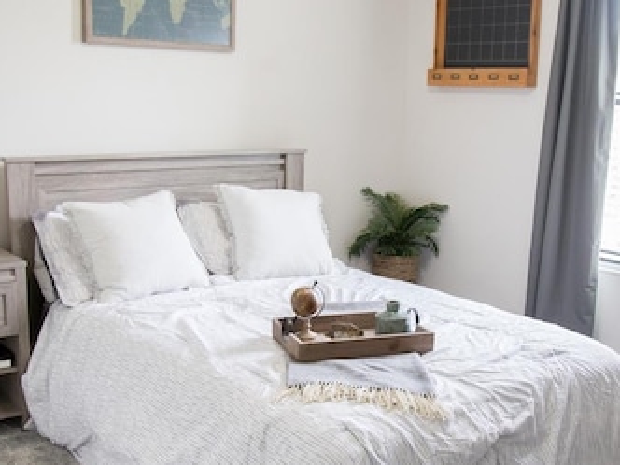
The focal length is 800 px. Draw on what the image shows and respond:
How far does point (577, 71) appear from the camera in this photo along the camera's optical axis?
3957 mm

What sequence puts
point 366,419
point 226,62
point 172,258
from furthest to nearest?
point 226,62 → point 172,258 → point 366,419

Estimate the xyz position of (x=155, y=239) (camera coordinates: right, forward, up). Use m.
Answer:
(-0.65, 3.41, -0.03)

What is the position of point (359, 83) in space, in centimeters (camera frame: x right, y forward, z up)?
(29, 471, 87)

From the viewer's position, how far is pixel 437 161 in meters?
4.78

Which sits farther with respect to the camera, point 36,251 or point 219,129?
point 219,129

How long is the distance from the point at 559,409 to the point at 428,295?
3.42 feet

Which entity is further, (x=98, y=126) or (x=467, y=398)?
(x=98, y=126)

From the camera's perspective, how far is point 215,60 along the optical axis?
13.5 ft

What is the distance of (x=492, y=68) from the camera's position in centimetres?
440

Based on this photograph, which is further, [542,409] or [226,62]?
[226,62]

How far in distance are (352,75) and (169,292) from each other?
6.31 feet

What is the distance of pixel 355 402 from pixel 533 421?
60cm

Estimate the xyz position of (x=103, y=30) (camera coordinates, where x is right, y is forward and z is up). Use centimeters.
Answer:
(-94, 372, 92)

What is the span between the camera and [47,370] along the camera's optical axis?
3.24m

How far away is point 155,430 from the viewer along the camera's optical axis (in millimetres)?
2604

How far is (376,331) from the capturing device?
281 cm

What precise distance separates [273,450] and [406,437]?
36 cm

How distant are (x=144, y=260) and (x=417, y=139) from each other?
2164 mm

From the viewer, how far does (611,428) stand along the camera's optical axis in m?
2.72

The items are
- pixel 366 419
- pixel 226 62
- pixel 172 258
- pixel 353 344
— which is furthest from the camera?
pixel 226 62

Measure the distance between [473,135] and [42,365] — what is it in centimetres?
264

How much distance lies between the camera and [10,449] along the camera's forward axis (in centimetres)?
316
